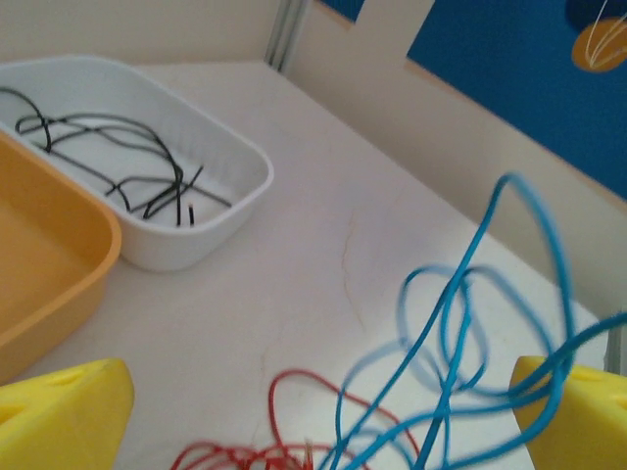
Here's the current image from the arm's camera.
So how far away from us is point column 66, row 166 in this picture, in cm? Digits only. 35.6
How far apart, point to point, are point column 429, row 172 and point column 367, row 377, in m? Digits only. 0.437
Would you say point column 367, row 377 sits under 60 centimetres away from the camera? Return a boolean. true
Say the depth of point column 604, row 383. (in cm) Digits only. 7.4
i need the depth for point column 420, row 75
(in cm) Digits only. 62.0
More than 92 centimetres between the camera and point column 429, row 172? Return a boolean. false
